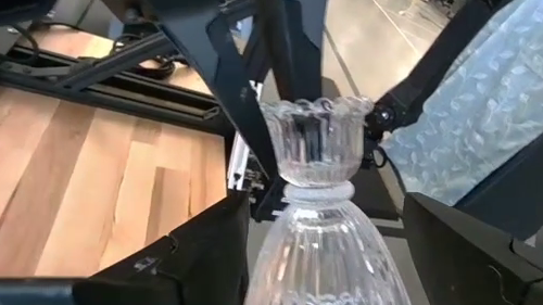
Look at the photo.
**Tell me the distance from the viewpoint to pixel x=436, y=211. Tell me briefly.**
From the lens, pixel x=436, y=211 is about 8.6 cm away.

**Any idea how far pixel x=474, y=144 is from pixel x=158, y=236? Tell me briefly.**
From pixel x=474, y=144 to pixel x=158, y=236 it is 223.5 cm.

**Pixel x=474, y=144 and pixel x=315, y=140: which is further from the camera? Tell me briefly.**
Between pixel x=474, y=144 and pixel x=315, y=140, the more distant from the lens is pixel x=474, y=144.

